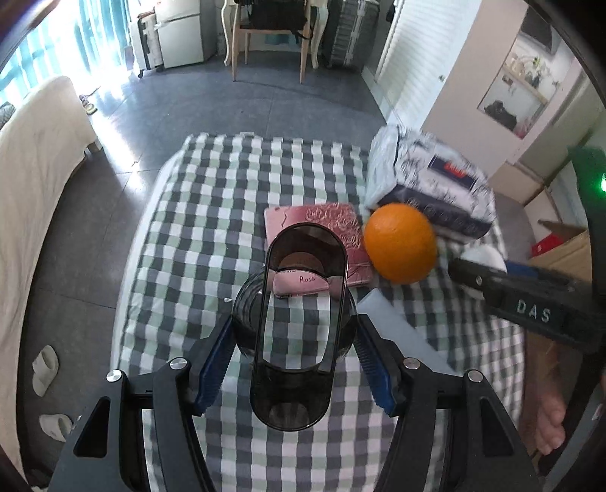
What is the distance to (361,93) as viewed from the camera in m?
1.29

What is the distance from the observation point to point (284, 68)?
135.6cm

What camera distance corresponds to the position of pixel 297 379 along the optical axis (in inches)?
3.79

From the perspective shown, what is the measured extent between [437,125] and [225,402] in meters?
1.13

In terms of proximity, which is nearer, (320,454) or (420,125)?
(320,454)

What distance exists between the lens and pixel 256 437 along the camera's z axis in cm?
11.1

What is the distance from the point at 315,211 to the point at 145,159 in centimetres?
109.0

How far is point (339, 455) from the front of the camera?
0.359ft

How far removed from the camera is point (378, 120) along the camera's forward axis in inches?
44.89

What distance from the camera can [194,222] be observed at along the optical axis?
6.49 inches

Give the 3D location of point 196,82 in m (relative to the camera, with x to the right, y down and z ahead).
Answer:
(-0.714, -1.264, 1.204)

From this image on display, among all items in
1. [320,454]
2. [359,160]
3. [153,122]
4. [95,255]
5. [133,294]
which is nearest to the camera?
[320,454]

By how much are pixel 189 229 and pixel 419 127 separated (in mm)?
1047

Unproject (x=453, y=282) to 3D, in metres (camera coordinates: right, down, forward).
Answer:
(0.137, 0.021, 0.168)

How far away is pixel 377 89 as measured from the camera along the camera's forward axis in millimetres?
1215

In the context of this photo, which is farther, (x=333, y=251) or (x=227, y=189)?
(x=227, y=189)

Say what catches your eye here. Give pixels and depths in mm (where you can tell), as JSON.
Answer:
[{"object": "dark tinted cup", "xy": [303, 273]}, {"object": "chair", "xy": [273, 30]}, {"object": "pale tube", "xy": [394, 325], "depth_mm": 148}, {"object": "checked tablecloth", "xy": [212, 211], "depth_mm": 170}, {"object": "cream-covered bed", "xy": [34, 189]}, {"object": "small fridge", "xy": [177, 34]}]
